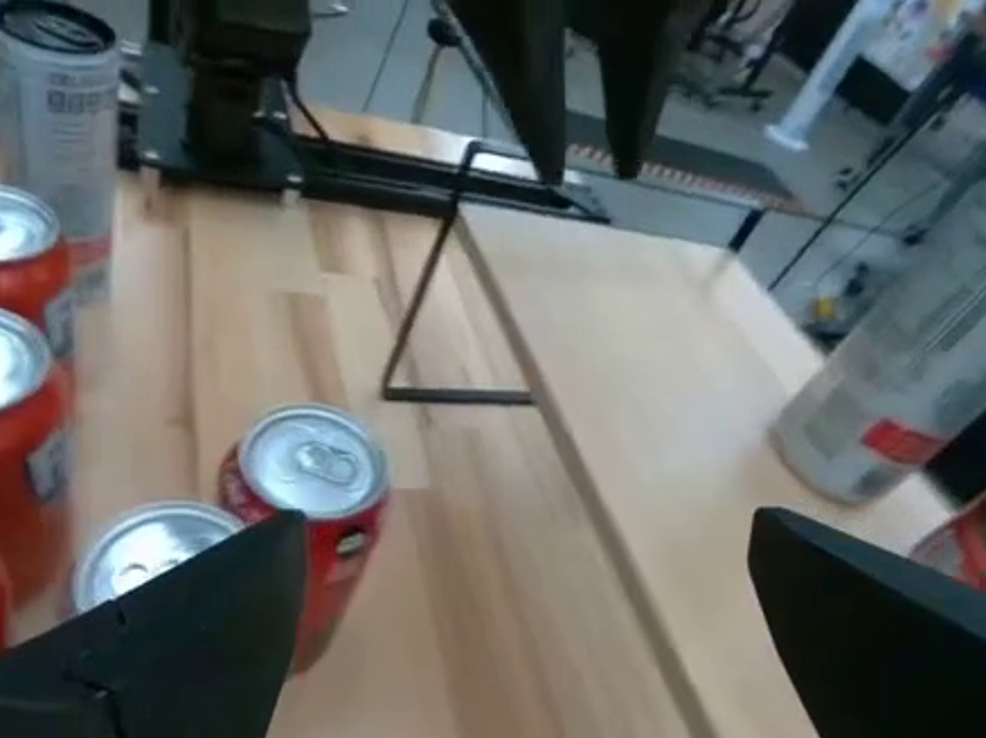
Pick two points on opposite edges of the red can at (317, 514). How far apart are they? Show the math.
Actual size ≈ 7.7 cm
Edge pixels: (273, 411), (351, 593)
Size in pixels = √((351 - 273)² + (593 - 411)²) = 198 px
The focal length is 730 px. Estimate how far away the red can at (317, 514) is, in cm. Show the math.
Depth = focal length × actual size / size in pixels = 730 × 7.7 / 198 = 28.4 cm
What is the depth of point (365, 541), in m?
0.271
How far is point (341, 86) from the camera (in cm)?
260.4
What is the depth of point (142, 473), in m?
0.376
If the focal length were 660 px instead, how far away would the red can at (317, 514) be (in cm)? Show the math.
Depth = focal length × actual size / size in pixels = 660 × 7.7 / 198 = 25.7 cm
